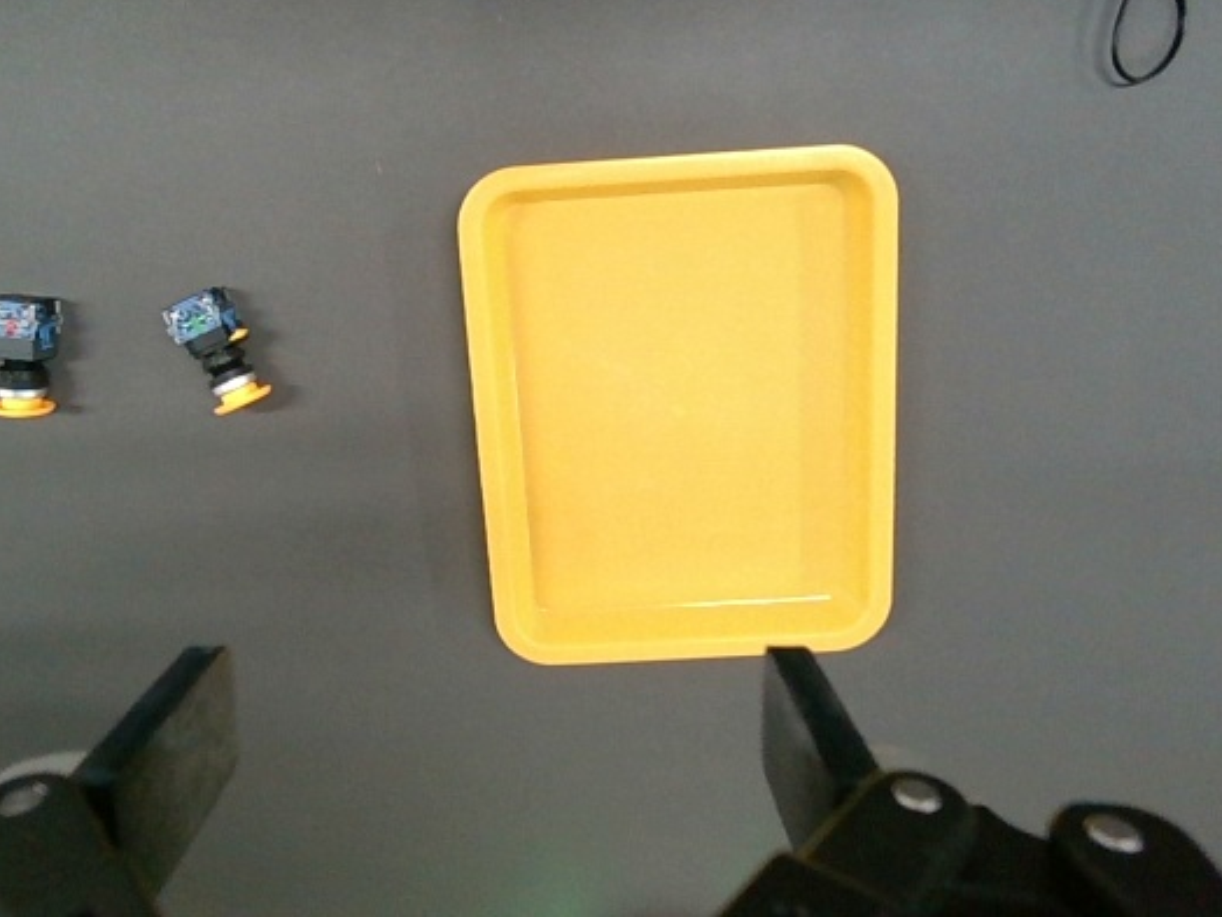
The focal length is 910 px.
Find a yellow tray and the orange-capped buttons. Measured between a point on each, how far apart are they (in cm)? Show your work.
Yellow tray: pixel (689, 400), depth ~ 59.9 cm
Orange-capped buttons: pixel (24, 353), depth ~ 59.2 cm
Gap in the image plane ~ 44.0 cm
Depth gap = 59.9 - 59.2 = 0.7 cm
Total distance = sqrt(gap in the image plane**2 + depth gap**2) = sqrt(44.0**2 + 0.7**2) = 44.0 cm
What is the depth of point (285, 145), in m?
0.577
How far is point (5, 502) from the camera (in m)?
0.643
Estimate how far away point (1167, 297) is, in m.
0.573
